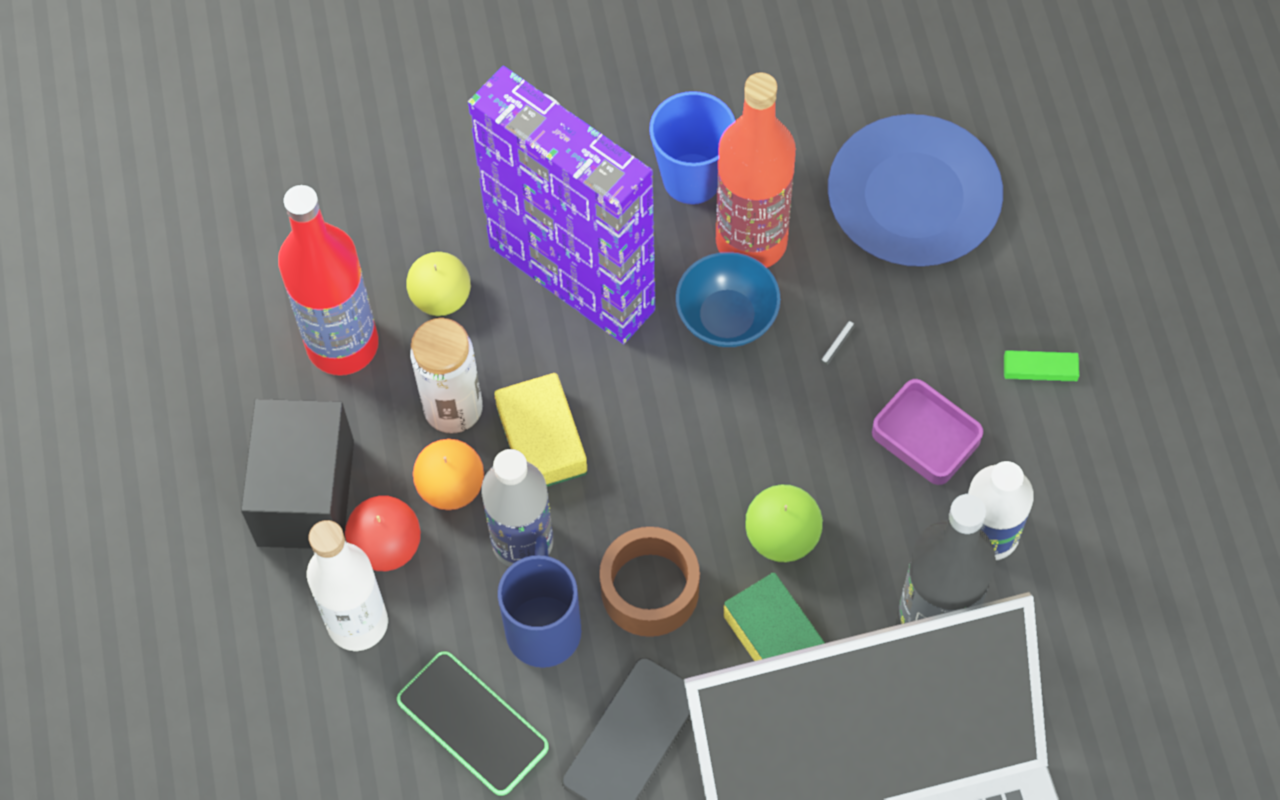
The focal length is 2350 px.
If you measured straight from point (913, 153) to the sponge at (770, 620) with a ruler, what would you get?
0.57 m.
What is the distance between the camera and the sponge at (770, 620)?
2.29 m.
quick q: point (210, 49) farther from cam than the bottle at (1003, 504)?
Yes.
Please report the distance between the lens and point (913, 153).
2.55 m.
